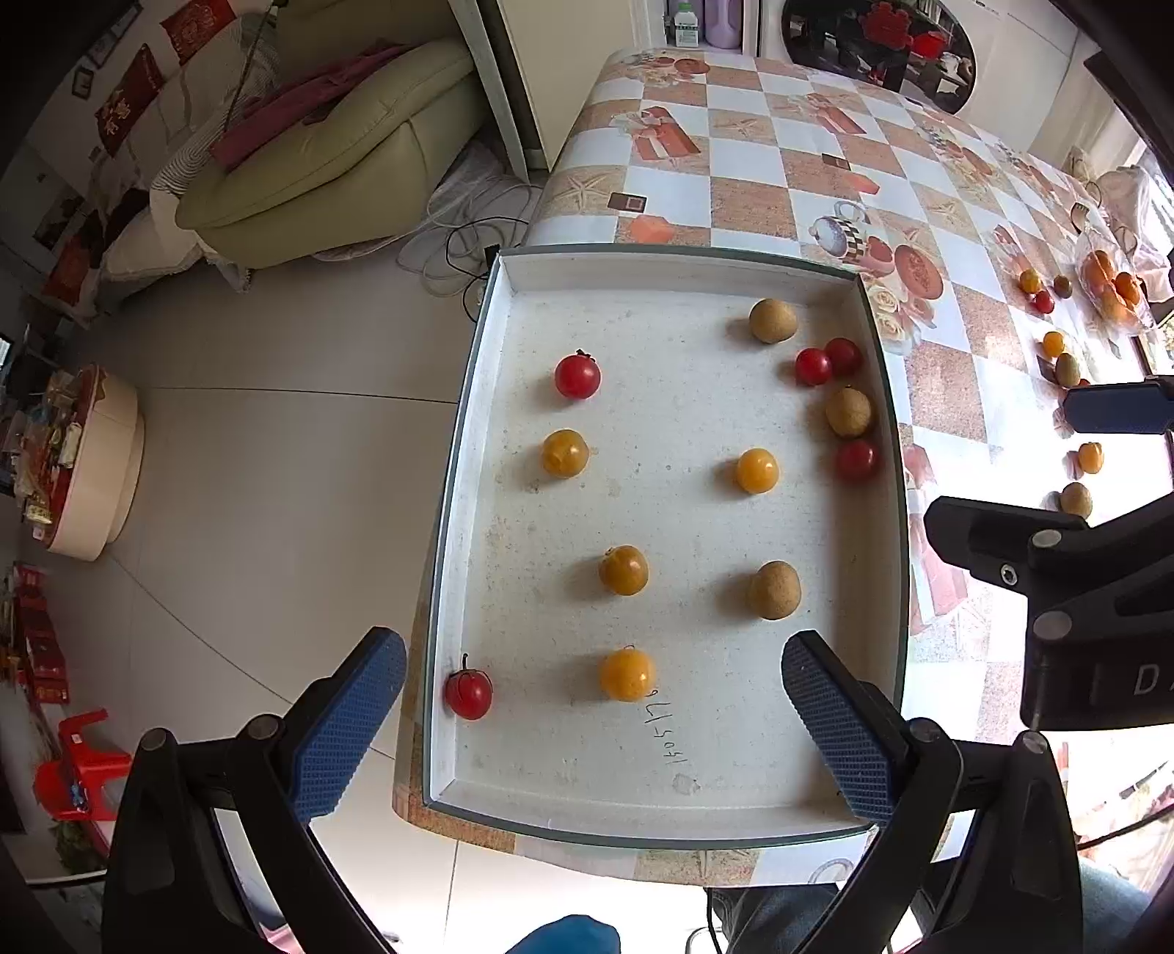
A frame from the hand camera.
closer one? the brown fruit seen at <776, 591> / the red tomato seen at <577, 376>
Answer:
the brown fruit
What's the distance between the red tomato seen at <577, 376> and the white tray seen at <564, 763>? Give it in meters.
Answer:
0.189 meters
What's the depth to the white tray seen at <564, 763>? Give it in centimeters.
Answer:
19.1 centimeters
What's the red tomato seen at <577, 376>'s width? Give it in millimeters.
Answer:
23 millimeters
